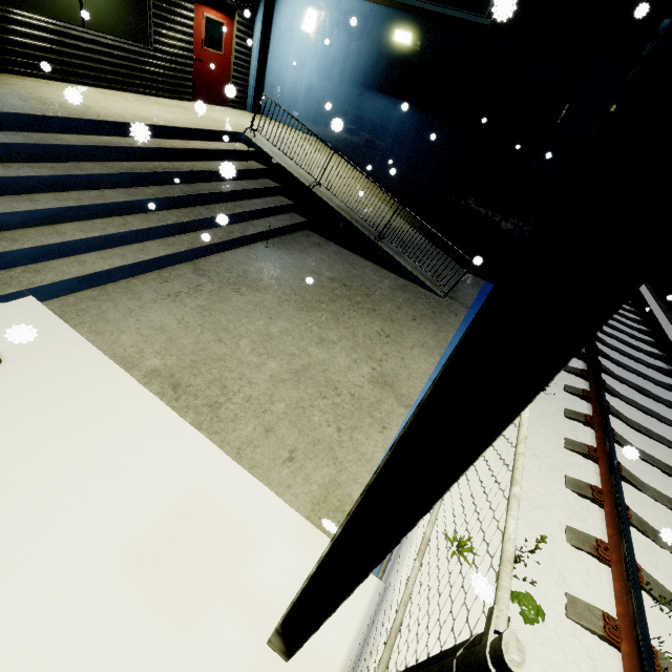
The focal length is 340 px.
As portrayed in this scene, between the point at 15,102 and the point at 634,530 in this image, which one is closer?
the point at 634,530

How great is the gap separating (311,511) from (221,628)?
1094mm

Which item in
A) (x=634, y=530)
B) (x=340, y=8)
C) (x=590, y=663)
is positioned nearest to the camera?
(x=590, y=663)

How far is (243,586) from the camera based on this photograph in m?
2.46

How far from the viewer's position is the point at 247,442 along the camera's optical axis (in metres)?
3.52

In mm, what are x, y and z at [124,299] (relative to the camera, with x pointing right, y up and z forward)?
(-2961, 507, 4703)

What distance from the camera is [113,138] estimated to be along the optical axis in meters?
6.16

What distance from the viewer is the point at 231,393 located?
396 cm

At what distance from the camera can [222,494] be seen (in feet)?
9.57

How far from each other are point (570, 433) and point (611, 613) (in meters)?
2.47

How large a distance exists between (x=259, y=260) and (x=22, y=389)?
4296mm

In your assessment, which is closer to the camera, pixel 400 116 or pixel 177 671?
pixel 177 671

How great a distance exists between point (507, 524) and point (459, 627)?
234 centimetres

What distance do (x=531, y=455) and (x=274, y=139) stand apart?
9597 millimetres

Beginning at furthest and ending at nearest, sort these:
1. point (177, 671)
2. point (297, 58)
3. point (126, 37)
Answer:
1. point (297, 58)
2. point (126, 37)
3. point (177, 671)

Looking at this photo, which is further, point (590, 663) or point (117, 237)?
point (117, 237)

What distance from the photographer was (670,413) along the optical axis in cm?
637

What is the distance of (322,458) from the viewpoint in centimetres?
363

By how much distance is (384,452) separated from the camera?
154 inches

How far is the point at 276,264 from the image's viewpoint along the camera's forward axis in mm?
6777

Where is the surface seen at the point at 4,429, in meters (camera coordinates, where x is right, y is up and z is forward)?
(-2.80, -0.79, 2.84)

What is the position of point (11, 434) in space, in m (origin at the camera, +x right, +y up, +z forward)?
(-2.74, -0.83, 2.83)

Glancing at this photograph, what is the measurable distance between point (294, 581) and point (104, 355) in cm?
301
